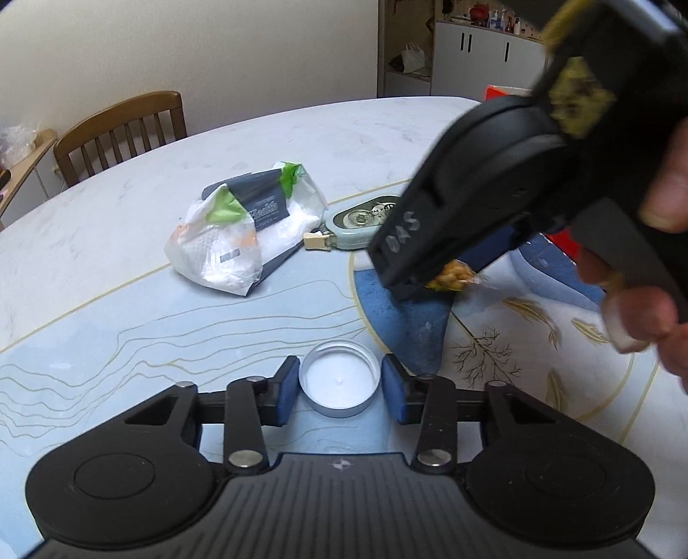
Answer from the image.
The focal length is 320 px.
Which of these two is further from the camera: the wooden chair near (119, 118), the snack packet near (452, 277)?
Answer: The wooden chair.
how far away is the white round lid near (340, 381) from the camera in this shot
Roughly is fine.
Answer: Around 162 mm.
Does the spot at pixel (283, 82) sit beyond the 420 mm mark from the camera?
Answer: Yes.
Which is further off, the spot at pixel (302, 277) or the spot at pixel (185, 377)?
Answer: The spot at pixel (302, 277).
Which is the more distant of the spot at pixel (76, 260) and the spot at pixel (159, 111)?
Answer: The spot at pixel (159, 111).
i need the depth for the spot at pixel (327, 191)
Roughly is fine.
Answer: Around 295 mm.
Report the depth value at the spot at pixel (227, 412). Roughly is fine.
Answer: Around 80 mm.
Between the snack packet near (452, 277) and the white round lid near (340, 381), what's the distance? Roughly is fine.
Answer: Around 89 mm.
